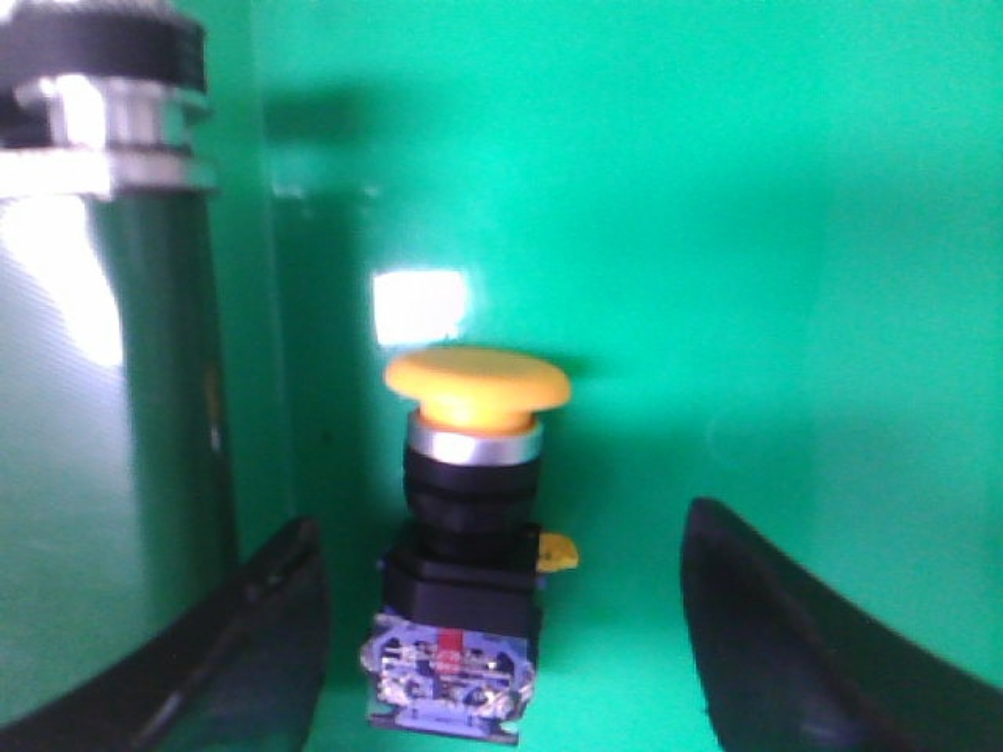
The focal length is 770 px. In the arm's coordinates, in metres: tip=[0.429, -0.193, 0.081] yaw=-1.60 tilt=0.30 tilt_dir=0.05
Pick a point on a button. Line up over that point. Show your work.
Button: at (472, 472)
Going straight down, the gripper lands at: (518, 506)
Offset right in the image ≈ -0.009 m
Offset up in the image ≈ 0.008 m
Image right, in the arm's axes = (cos(yaw), sin(yaw)) = (cos(-1.60), sin(-1.60)) = (-0.029, -1.000)
Image up, in the arm's axes = (-sin(yaw), cos(yaw)) = (1.000, -0.029)
Move = offset right · image right + offset up · image up = -0.009 · (-0.029, -1.000) + 0.008 · (1.000, -0.029) = (0.008, 0.009) m
Target = tip + move = (0.429, -0.193) + (0.008, 0.009) = (0.437, -0.184) m
Distance to move = √(0.008² + 0.009²) = 0.012 m
Lined up before the move (within 0.02 m)? 0.012 < 0.02, so yes
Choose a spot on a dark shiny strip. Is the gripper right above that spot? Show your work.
Dark shiny strip: at (173, 400)
Going straight down, the gripper lands at: (518, 506)
Offset right in the image ≈ -0.053 m
Offset up in the image ≈ 0.026 m
Image right, in the arm's axes = (cos(yaw), sin(yaw)) = (cos(-1.60), sin(-1.60)) = (-0.029, -1.000)
Image up, in the arm's axes = (-sin(yaw), cos(yaw)) = (1.000, -0.029)
Move = offset right · image right + offset up · image up = -0.053 · (-0.029, -1.000) + 0.026 · (1.000, -0.029) = (0.028, 0.052) m
Target = tip + move = (0.429, -0.193) + (0.028, 0.052) = (0.457, -0.141) m
Distance to move = √(0.028² + 0.052²) = 0.059 m
Lined up (within 0.02 m)? 0.059 ≥ 0.02, so no
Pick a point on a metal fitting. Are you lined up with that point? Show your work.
Metal fitting: at (94, 93)
Going straight down, the gripper lands at: (518, 506)
Offset right in the image ≈ -0.058 m
Offset up in the image ≈ 0.070 m
Image right, in the arm's axes = (cos(yaw), sin(yaw)) = (cos(-1.60), sin(-1.60)) = (-0.029, -1.000)
Image up, in the arm's axes = (-sin(yaw), cos(yaw)) = (1.000, -0.029)
Move = offset right · image right + offset up · image up = -0.058 · (-0.029, -1.000) + 0.070 · (1.000, -0.029) = (0.072, 0.056) m
Target = tip + move = (0.429, -0.193) + (0.072, 0.056) = (0.501, -0.137) m
Distance to move = √(0.072² + 0.056²) = 0.091 m
Lined up (within 0.02 m)? 0.091 ≥ 0.02, so no
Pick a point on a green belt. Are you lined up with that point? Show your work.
Green belt: at (753, 235)
Going straight down, the gripper lands at: (518, 506)
Offset right in the image ≈ 0.053 m
Offset up in the image ≈ 0.055 m
Image right, in the arm's axes = (cos(yaw), sin(yaw)) = (cos(-1.60), sin(-1.60)) = (-0.029, -1.000)
Image up, in the arm's axes = (-sin(yaw), cos(yaw)) = (1.000, -0.029)
Move = offset right · image right + offset up · image up = 0.053 · (-0.029, -1.000) + 0.055 · (1.000, -0.029) = (0.053, -0.055) m
Target = tip + move = (0.429, -0.193) + (0.053, -0.055) = (0.482, -0.248) m
Distance to move = √(0.053² + (-0.055)²) = 0.076 m
Lined up (within 0.02 m)? 0.076 ≥ 0.02, so no
